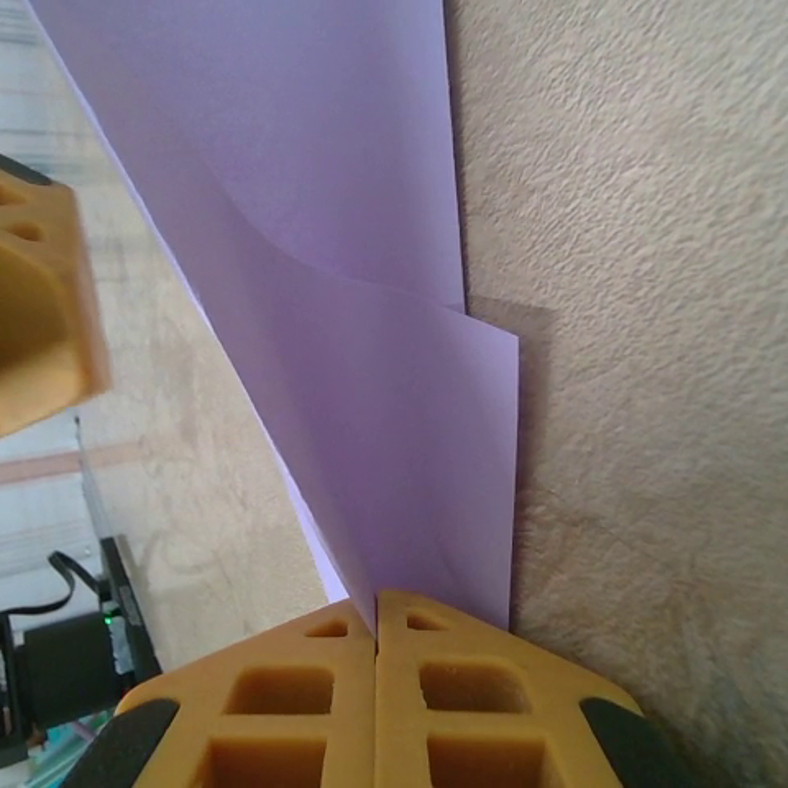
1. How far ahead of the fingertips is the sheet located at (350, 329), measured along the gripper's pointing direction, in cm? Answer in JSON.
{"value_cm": 1.4}
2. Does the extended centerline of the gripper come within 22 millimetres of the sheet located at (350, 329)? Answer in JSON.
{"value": false}
